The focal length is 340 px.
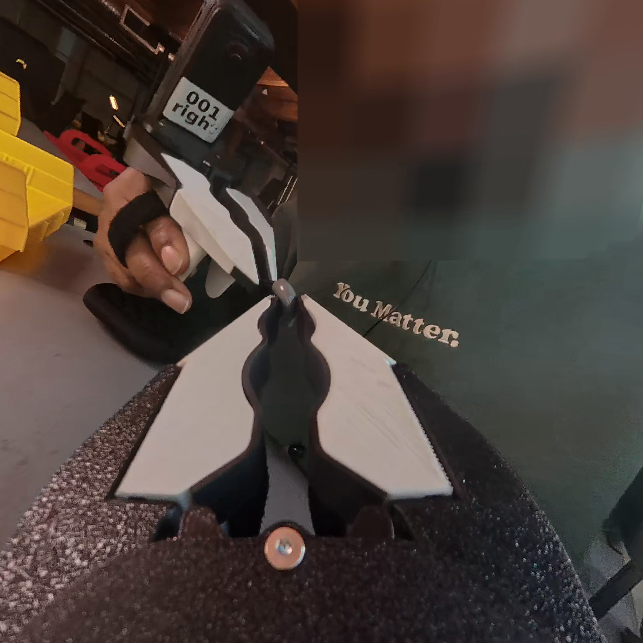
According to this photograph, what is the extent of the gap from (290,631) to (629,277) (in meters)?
0.278

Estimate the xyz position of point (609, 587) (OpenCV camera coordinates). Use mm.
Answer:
(942, 886, 1171)

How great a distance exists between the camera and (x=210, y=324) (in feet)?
1.223

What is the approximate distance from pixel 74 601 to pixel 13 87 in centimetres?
75.1

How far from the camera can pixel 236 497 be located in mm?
67

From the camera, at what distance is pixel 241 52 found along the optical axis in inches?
8.17

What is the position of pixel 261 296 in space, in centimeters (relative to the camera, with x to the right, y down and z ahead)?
(-3.0, -1.2, 16.1)

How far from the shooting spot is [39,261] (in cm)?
37.1

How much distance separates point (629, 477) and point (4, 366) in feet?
1.268

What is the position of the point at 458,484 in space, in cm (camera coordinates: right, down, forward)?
(2.6, 3.2, 6.7)

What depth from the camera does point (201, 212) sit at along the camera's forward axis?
164mm

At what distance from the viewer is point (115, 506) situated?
0.057 m

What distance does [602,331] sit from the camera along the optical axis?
0.223m

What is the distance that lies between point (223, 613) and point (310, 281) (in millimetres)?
318

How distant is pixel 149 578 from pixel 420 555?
0.132 feet

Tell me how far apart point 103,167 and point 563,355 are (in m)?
1.239

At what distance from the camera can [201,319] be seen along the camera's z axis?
1.229 ft

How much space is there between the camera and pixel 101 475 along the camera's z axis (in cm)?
6.1
